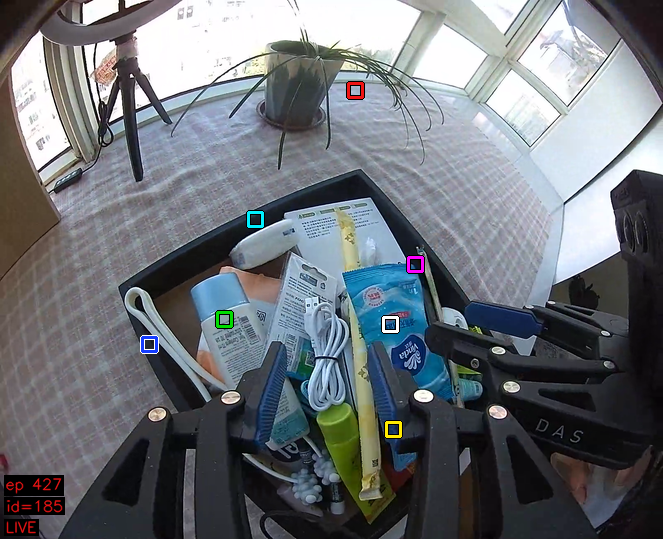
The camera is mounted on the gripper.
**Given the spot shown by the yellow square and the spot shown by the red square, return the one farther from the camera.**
The spot shown by the red square is farther.

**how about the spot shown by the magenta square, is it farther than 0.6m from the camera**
Nope

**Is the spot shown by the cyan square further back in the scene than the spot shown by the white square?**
Yep

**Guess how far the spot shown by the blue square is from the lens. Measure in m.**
0.167m or so.

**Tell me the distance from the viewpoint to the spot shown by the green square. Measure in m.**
Depth: 0.168m.

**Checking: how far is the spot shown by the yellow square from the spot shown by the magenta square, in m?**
Estimated: 0.235m.

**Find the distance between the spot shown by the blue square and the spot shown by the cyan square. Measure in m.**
I get 0.155m.

